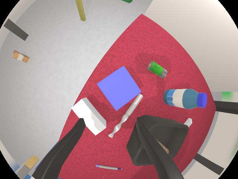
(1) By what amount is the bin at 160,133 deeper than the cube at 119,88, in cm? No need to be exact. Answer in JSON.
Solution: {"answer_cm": 7}
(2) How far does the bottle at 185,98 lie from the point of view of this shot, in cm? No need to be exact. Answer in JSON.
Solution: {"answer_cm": 13}
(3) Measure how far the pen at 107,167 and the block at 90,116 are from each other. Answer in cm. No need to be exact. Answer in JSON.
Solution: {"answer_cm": 20}
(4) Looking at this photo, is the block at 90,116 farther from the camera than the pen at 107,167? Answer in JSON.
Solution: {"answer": false}
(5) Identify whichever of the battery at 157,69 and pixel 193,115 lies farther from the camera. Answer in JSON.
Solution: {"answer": "pixel 193,115"}
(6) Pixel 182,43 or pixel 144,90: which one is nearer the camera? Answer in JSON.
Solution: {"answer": "pixel 144,90"}
